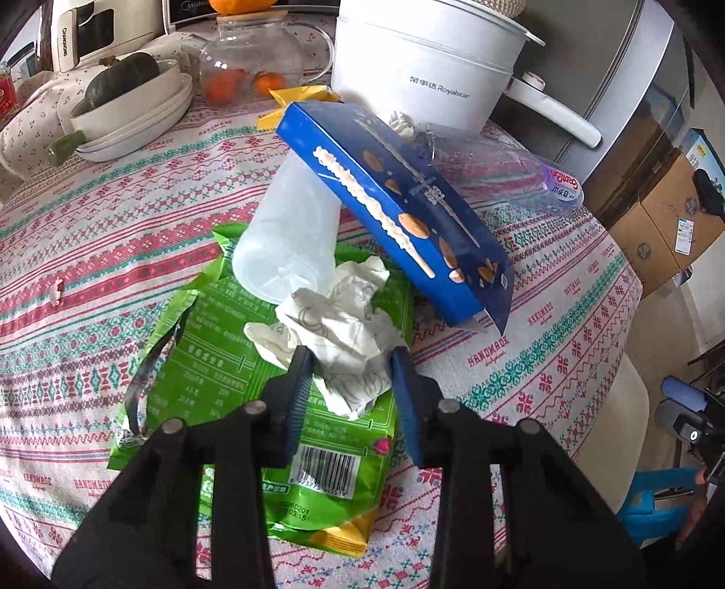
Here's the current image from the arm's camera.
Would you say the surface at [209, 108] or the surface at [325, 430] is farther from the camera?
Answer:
The surface at [209, 108]
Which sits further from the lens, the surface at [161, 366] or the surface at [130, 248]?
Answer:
The surface at [130, 248]
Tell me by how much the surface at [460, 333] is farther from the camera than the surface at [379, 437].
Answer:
1.8 in
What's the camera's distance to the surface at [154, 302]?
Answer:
5.8 in
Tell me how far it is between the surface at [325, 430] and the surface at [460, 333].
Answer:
4.2 in
